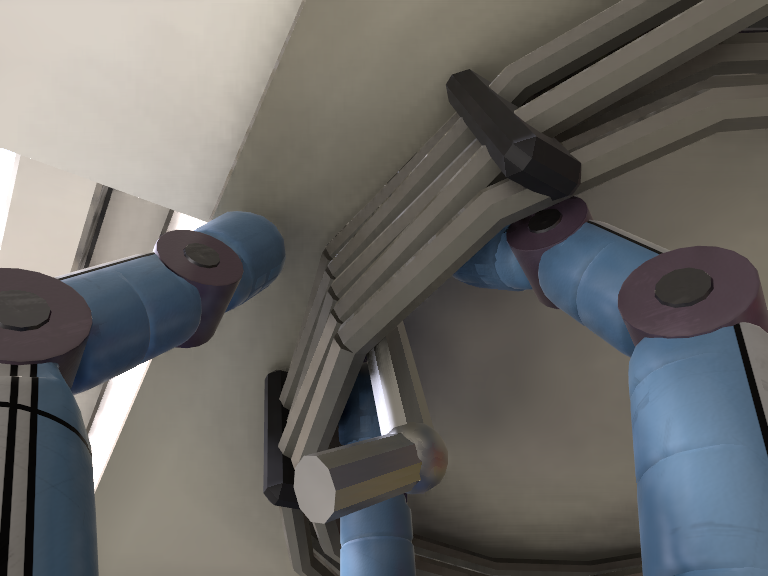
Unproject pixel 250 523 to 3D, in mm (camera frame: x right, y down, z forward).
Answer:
(-52, 92, 215)

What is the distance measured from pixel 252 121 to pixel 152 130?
0.075 feet

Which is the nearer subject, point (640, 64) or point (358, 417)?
point (640, 64)

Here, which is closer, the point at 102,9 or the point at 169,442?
the point at 102,9

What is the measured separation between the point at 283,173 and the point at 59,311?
66 mm

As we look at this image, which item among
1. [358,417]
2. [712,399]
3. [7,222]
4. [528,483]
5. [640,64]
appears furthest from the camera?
[7,222]

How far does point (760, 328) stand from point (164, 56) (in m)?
0.12

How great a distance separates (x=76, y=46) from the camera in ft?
0.37

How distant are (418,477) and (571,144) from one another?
9.1cm

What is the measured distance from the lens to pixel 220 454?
0.19m

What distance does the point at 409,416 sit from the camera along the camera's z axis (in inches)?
3.90

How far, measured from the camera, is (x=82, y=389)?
0.08 m

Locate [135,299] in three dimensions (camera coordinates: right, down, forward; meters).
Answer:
(-0.038, 0.002, 0.085)

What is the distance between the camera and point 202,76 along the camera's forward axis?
0.12 metres

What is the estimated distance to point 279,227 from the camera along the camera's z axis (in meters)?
0.14

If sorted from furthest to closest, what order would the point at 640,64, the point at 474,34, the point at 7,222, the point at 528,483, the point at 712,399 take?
the point at 7,222 > the point at 528,483 > the point at 474,34 > the point at 640,64 > the point at 712,399

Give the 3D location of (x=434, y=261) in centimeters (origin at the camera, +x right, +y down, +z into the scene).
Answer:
(0.9, -0.5, 10.2)

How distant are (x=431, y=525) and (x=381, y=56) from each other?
194mm

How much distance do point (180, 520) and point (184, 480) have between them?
0.03 metres

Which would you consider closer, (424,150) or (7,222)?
(424,150)

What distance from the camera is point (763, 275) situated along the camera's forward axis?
0.580ft

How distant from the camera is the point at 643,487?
0.205 ft

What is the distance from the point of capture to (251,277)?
111 millimetres
